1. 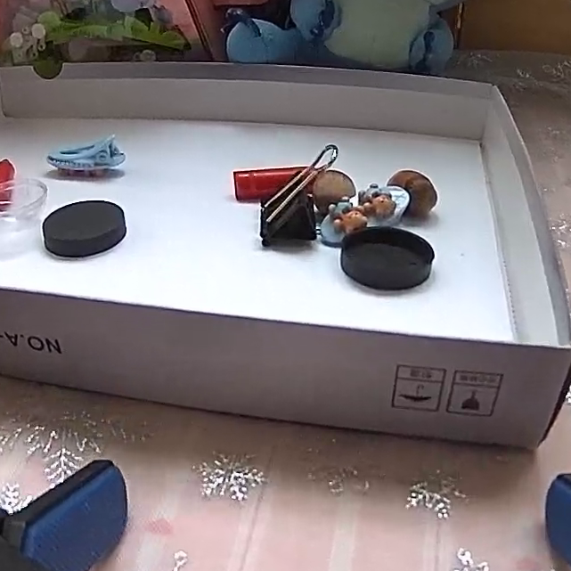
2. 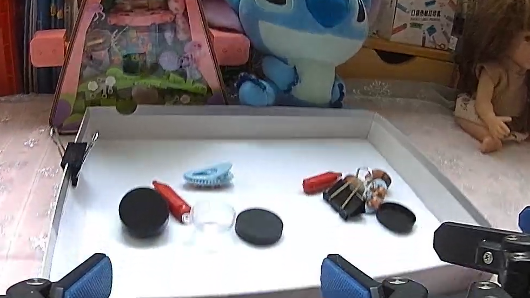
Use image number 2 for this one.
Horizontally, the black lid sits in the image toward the left.
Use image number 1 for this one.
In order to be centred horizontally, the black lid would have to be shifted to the left.
